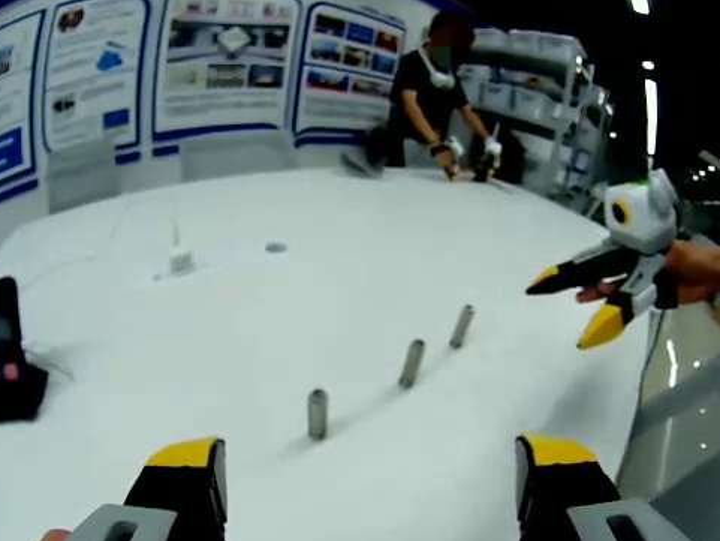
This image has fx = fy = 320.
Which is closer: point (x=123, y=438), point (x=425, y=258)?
Point (x=123, y=438), it seems.
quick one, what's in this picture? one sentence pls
Three small metal cylinders stand on a white table between yellow-tipped gripper fingers, with another handheld gripper at the right and a person working at the far side.
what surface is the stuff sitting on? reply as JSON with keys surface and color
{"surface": "table", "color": "white"}
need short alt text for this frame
Gripper view of three metal pins standing on a white table.
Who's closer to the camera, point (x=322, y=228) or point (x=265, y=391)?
Should be point (x=265, y=391).
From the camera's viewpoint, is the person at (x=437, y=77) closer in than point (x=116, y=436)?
Nope.
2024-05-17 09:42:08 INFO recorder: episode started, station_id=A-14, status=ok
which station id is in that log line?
Station A-14
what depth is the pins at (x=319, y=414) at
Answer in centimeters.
It's 22.4 centimetres away.
